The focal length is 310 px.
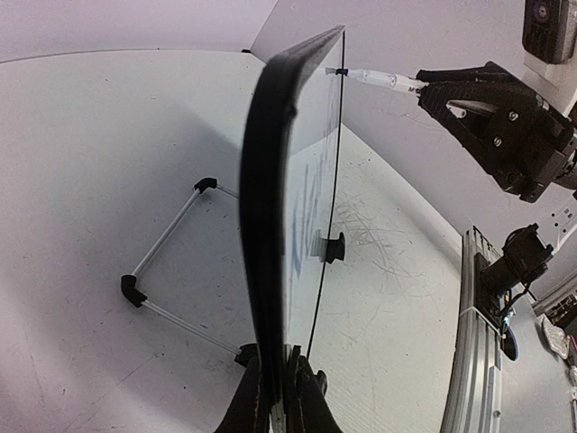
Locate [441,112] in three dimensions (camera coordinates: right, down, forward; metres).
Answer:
(0.103, -0.063, 0.172)

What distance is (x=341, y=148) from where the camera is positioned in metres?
0.59

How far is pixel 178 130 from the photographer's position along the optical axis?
0.36 meters

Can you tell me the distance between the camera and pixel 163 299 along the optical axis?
21.5cm

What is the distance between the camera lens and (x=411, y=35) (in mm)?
574

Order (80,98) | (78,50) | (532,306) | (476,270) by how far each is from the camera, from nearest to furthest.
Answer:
(80,98) < (78,50) < (476,270) < (532,306)

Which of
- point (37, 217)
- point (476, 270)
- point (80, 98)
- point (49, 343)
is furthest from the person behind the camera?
point (476, 270)

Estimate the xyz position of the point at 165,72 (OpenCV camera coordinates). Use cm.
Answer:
(-19.4, -23.2, 45.6)

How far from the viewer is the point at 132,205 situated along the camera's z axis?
0.26m

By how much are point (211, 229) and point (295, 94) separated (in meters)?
0.25

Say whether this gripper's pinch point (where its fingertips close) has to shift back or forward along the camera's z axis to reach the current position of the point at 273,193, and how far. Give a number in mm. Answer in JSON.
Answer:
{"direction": "back", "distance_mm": 46}

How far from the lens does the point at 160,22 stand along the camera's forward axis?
0.49 metres

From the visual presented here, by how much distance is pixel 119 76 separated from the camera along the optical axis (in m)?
0.39

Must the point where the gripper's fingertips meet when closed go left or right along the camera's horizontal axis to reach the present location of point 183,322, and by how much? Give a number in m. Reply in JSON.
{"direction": "left", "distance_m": 0.073}

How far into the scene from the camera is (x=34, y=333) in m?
0.14

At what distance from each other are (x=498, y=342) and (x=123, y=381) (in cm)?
53.3

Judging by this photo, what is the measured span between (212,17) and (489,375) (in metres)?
0.84

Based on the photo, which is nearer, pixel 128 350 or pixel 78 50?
pixel 128 350

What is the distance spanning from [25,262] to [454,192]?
760 mm

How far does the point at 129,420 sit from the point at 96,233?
14.6cm

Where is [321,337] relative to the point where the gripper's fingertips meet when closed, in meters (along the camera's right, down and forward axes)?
(0.037, 0.064, 0.170)

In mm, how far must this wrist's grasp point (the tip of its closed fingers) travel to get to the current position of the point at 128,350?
138

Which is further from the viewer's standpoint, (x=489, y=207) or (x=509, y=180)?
(x=489, y=207)

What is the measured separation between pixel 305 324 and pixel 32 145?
1.047 ft

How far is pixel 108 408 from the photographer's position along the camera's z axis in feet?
0.47

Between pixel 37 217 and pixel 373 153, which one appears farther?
pixel 373 153

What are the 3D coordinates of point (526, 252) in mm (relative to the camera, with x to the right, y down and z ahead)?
(424, 71, 408)
